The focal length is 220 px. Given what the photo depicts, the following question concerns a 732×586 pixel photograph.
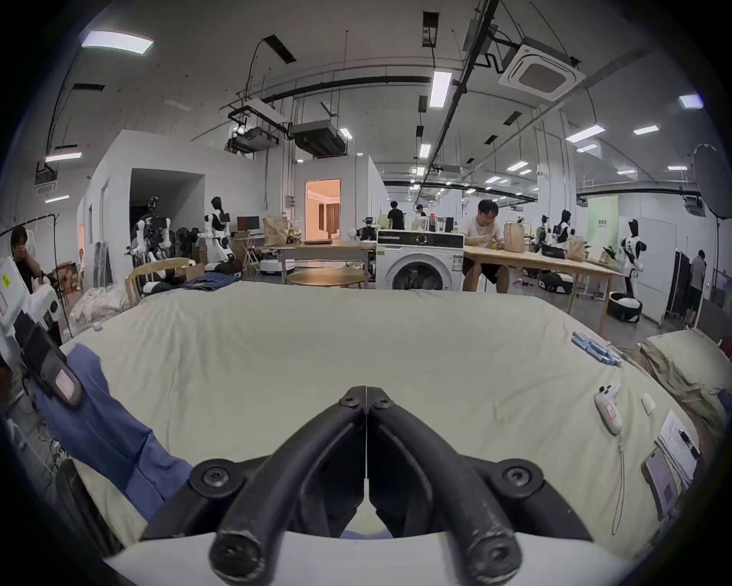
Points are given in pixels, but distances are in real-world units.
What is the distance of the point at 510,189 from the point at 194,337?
9383 mm

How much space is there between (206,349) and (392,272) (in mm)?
1183

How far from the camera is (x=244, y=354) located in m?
0.45

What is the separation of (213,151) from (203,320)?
560.7cm

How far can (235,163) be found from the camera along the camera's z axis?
4380 millimetres

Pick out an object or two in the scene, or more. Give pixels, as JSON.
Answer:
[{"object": "white handheld controller", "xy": [609, 408]}]

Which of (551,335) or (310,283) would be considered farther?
(310,283)

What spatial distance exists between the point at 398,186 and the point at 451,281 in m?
7.09

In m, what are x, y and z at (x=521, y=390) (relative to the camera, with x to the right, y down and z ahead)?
(0.307, 0.191, 0.328)

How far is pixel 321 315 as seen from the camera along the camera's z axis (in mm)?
700

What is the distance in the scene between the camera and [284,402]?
0.32m

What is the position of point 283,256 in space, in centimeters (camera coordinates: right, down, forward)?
(-68.9, -30.8, 172.3)

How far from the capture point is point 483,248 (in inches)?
58.91

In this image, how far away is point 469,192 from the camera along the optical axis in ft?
22.37

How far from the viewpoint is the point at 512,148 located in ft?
17.48

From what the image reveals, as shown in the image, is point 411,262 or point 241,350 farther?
point 411,262

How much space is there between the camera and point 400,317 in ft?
2.28
